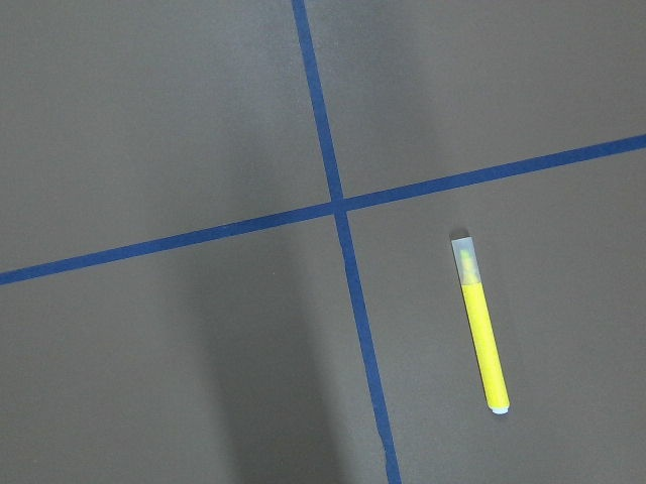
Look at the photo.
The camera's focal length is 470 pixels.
lens-to-pixel (x=643, y=17) distance	13.9 inches.
pixel (x=369, y=18) camera distance	14.7 inches.
d(pixel (x=251, y=227), pixel (x=643, y=17))	13.5 inches.
distance camera to pixel (x=516, y=414)	14.0 inches.
pixel (x=65, y=35) observed depth	15.6 inches.
depth of pixel (x=179, y=362)	15.0 inches.
